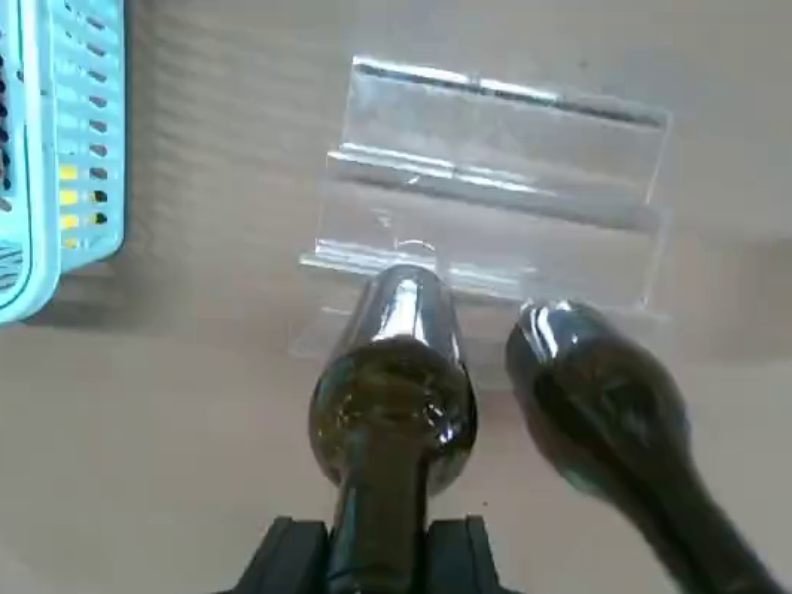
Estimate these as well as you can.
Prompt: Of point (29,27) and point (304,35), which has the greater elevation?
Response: Point (29,27).

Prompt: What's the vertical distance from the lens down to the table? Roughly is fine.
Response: 58 centimeters.

